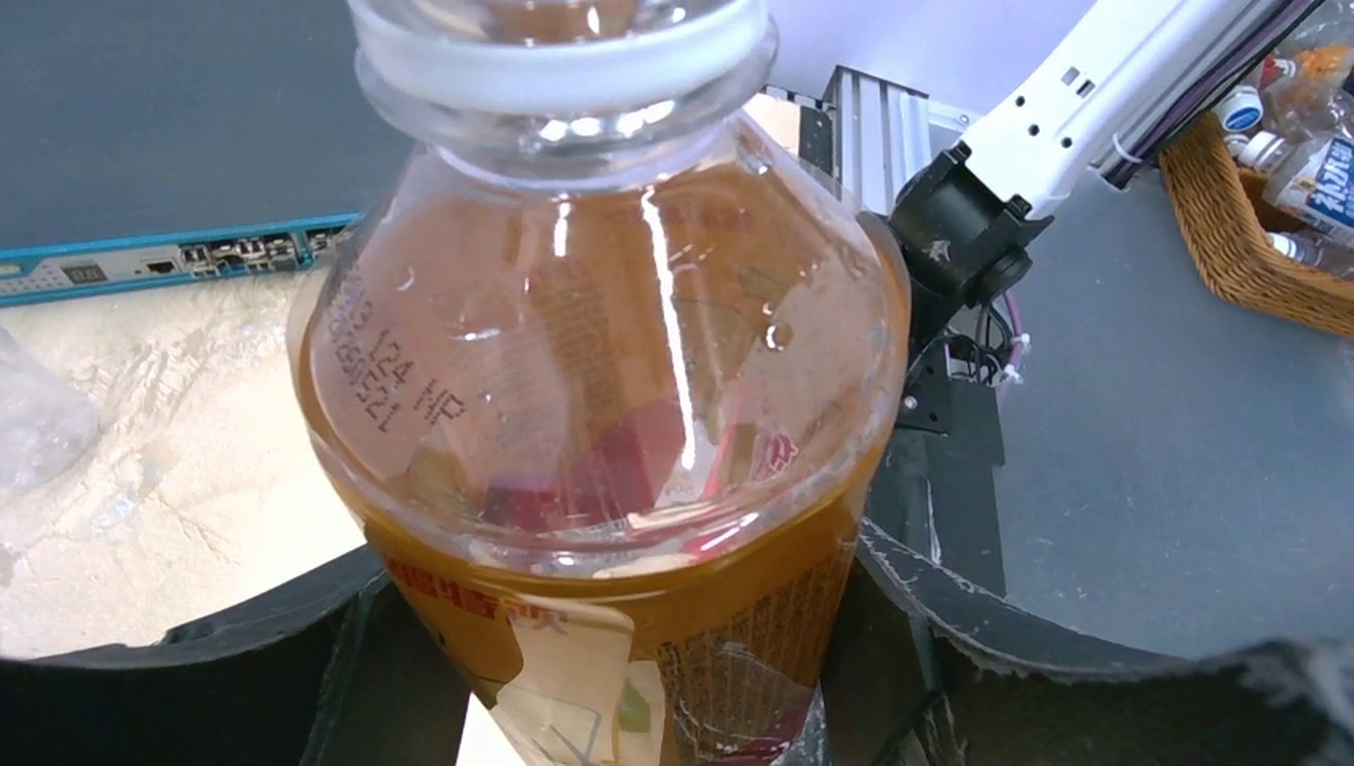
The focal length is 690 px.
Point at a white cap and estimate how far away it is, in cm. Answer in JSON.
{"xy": [1238, 110], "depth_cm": 63.2}
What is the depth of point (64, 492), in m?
0.349
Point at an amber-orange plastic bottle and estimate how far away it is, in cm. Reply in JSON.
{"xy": [604, 342], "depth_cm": 6.5}
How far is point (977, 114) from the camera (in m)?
0.708
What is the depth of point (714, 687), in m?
0.087
